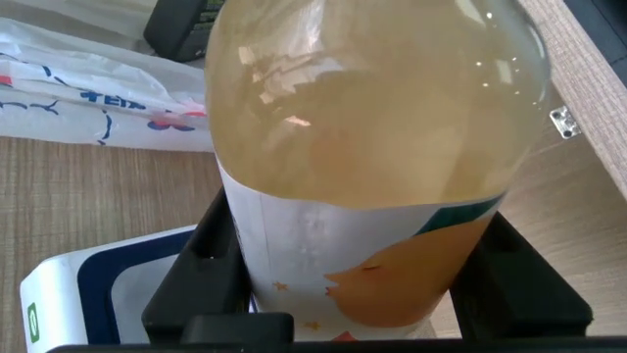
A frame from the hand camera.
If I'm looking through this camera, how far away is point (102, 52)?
~19.8 cm
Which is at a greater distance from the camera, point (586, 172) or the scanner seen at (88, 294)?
point (586, 172)
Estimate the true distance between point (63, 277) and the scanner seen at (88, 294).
~1.6 cm
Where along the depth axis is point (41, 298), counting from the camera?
~16.6 cm
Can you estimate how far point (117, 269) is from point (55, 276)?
~2.9 cm
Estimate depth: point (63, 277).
~16.8 cm
